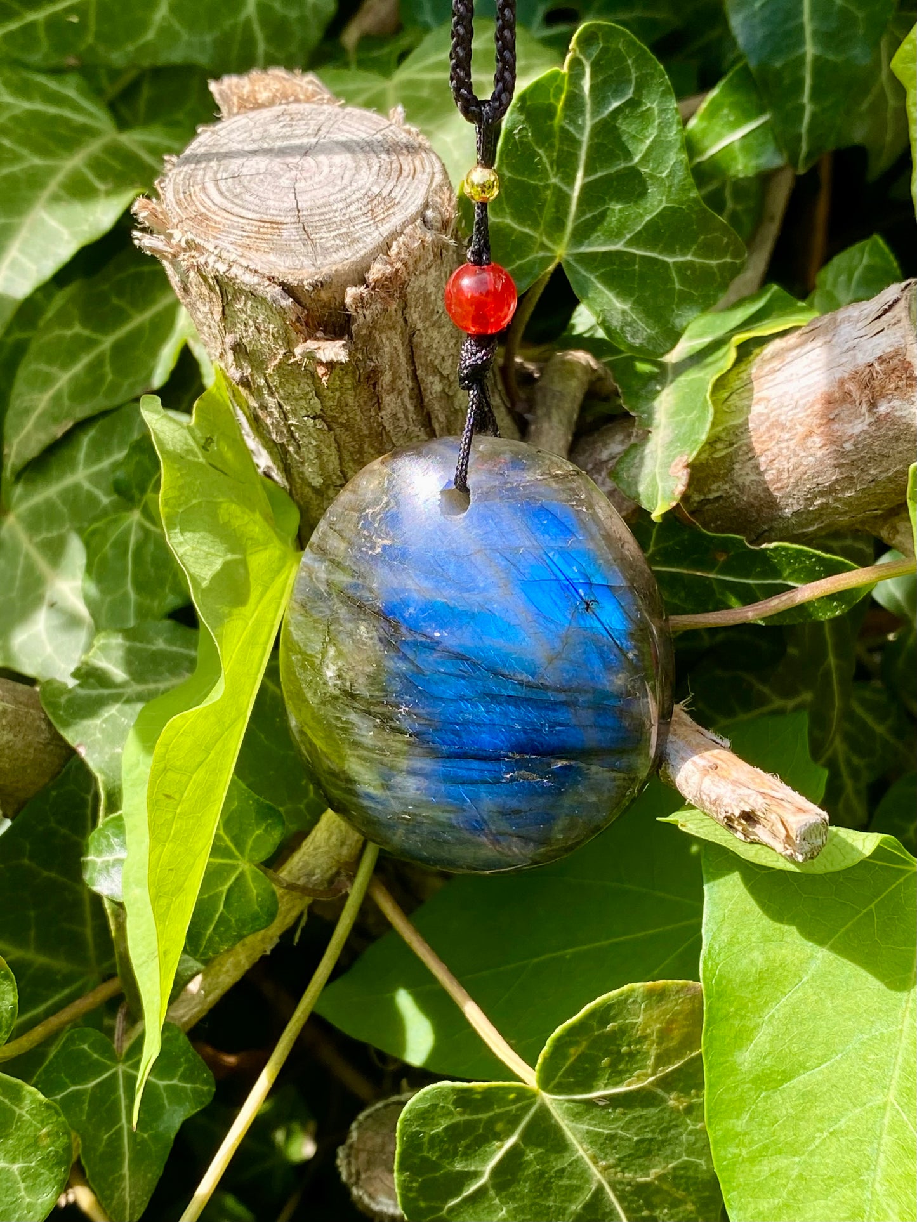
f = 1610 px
please estimate depth for point (382,238)
1) 96 millimeters 2) 619 millimeters 3) 333 millimeters 4) 179 millimeters
=> 4
Any idea how far the wooden stump at (315,274) is from the cut log end at (740,793)?
1) 144 millimeters 2) 72 millimeters 3) 287 millimeters 4) 572 millimeters
=> 2
Which one is closer up, the vine stem at (450,984) or the cut log end at (740,793)?
1) the cut log end 2) the vine stem
=> 1
